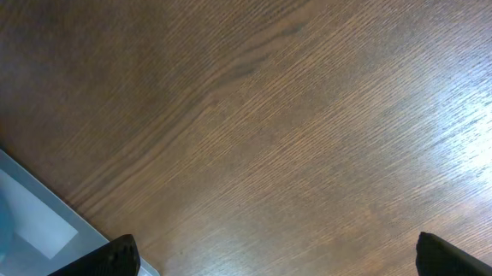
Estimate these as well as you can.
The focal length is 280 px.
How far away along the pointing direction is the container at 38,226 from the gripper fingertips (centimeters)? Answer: 18.5 centimeters more.
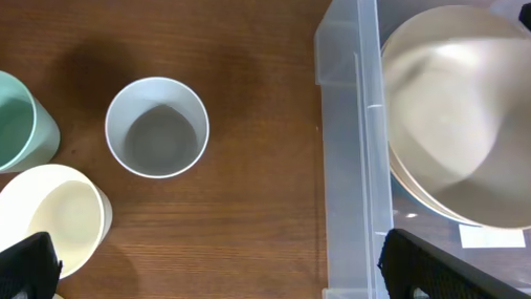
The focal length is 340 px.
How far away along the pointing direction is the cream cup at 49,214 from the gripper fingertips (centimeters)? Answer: 16.3 centimeters more.
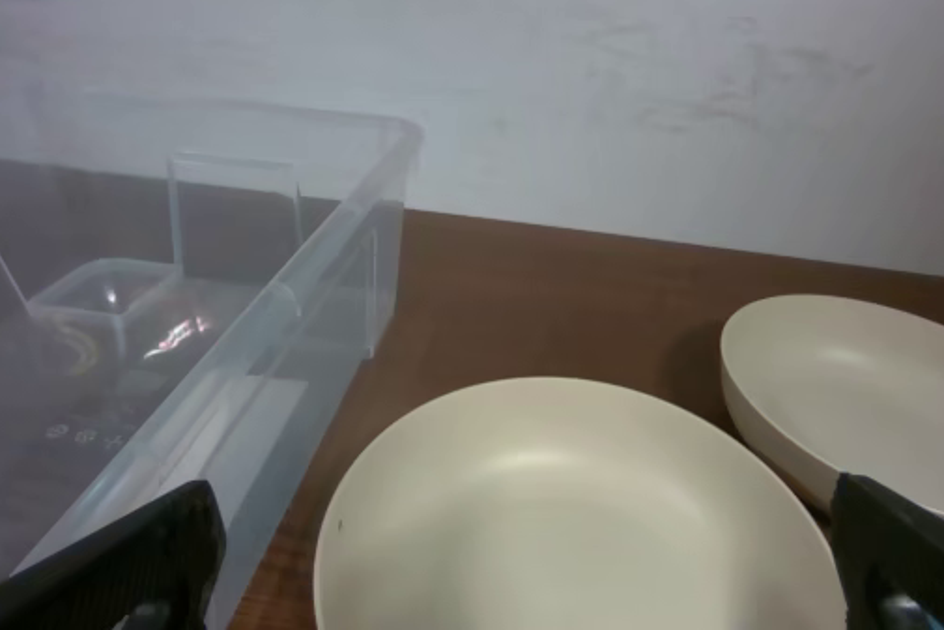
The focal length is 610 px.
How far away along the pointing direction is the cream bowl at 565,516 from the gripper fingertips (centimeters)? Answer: 16.0 centimeters more.
